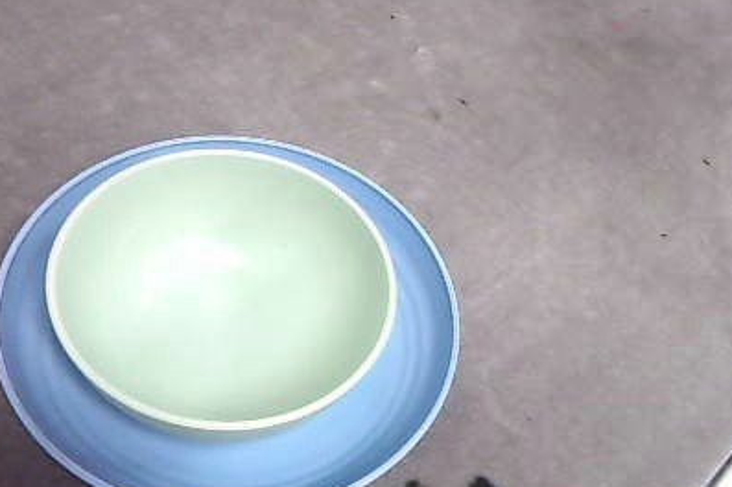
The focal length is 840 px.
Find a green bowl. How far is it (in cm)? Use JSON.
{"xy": [224, 292], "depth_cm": 40.1}
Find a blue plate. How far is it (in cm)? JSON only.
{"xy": [290, 469], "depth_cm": 36.1}
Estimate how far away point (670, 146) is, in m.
0.550
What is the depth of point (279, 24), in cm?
51.6
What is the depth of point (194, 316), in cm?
39.0
